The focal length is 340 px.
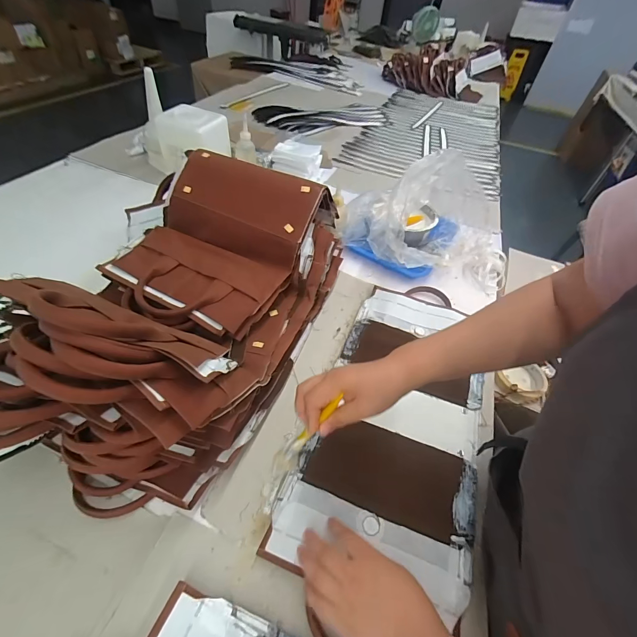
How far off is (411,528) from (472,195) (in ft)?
2.382

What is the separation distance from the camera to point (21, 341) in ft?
0.988

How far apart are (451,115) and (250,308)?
176.0 cm

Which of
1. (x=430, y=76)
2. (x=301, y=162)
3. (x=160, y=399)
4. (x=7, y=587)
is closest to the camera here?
(x=160, y=399)

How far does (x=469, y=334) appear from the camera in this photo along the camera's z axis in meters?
0.361

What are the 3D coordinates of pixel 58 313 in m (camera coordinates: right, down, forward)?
(-0.227, -0.004, 0.293)

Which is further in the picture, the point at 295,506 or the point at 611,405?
the point at 295,506

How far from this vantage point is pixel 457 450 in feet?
1.669

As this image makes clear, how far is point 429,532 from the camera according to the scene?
42.7 centimetres

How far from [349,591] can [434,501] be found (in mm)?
189

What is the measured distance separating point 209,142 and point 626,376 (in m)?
0.967

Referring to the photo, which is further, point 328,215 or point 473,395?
point 328,215

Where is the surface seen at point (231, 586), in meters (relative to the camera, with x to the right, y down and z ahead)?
(-0.098, 0.302, 0.379)

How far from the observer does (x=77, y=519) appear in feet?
1.345

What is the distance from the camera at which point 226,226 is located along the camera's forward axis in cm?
59.1

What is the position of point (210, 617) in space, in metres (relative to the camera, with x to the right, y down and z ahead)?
(-0.114, 0.315, 0.353)

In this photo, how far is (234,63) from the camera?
6.533 feet

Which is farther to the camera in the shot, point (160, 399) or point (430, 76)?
point (430, 76)

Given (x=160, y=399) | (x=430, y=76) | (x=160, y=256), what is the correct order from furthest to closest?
(x=430, y=76)
(x=160, y=256)
(x=160, y=399)

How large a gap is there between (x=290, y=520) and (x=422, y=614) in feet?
0.585

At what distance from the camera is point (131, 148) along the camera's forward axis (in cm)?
103.6

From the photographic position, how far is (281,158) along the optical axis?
3.306 ft

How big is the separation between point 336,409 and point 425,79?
2.249 m
